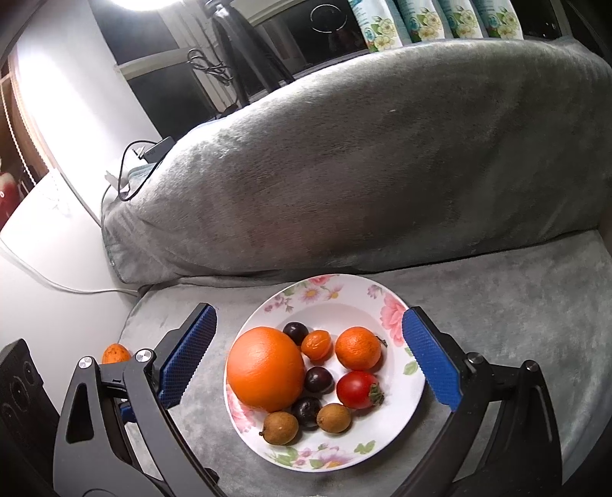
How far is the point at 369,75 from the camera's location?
0.120m

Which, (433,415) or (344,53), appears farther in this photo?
(344,53)

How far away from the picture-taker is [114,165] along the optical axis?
0.280 metres

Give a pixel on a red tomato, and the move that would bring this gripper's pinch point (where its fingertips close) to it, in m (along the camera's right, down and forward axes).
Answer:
(357, 389), offset (0.033, 0.065, 0.007)

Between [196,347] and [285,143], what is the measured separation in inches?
5.62

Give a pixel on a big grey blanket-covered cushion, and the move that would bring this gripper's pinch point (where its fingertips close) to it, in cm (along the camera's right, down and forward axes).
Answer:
(363,172), offset (4.0, -8.7, 3.4)

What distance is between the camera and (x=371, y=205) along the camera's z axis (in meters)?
0.182

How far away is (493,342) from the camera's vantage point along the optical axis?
0.429ft

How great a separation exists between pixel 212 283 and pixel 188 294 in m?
0.060

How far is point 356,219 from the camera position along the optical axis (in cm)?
19.4

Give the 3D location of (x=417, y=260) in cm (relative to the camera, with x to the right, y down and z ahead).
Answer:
(10.9, 1.9, 21.5)

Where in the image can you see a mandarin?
(358, 348)

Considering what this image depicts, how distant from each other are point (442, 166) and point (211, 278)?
350mm

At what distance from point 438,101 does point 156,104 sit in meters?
0.879

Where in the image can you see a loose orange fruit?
(115,353)

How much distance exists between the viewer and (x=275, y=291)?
286mm

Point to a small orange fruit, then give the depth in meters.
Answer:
[316, 344], 0.188 meters

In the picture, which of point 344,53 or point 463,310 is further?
point 344,53

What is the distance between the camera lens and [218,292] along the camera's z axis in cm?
33.5

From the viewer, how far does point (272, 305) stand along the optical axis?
235mm

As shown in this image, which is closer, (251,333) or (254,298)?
(251,333)

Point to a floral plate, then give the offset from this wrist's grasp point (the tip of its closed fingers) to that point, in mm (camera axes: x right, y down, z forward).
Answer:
(333, 290), offset (23, 10, 90)

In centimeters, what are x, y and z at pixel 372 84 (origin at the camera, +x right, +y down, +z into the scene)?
(4.1, -10.0, 12.2)
